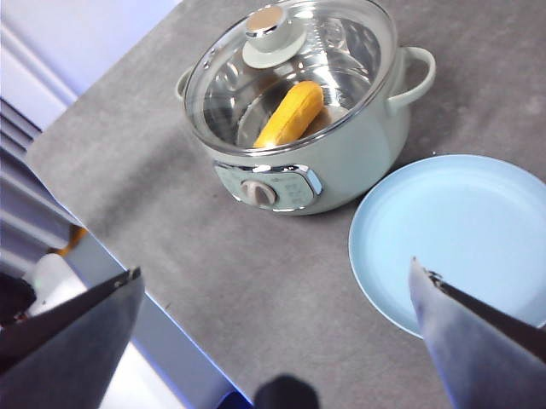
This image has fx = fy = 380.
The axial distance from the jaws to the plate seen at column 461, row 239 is 233 millimetres.
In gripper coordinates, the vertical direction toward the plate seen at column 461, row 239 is down.
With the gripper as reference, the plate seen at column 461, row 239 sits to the right.
